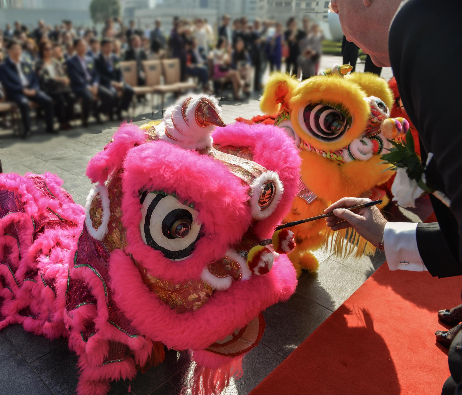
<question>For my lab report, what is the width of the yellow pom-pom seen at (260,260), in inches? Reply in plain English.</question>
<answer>Around 2.3in across.</answer>
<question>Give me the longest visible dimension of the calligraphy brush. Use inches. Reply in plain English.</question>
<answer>close to 9.3in</answer>
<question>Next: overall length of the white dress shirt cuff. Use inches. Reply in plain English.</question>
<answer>Approximately 3.9in.</answer>
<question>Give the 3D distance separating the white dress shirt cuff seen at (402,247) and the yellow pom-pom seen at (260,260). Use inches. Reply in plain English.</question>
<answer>roughly 10.7in</answer>
